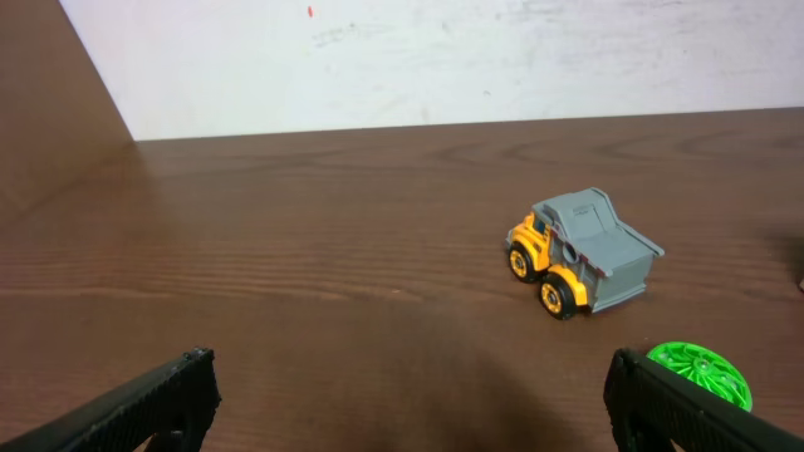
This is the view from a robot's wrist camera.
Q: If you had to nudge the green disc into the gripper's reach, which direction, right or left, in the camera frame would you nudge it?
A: Left.
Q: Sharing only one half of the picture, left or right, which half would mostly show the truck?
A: Right.
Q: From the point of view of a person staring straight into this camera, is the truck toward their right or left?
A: Left.
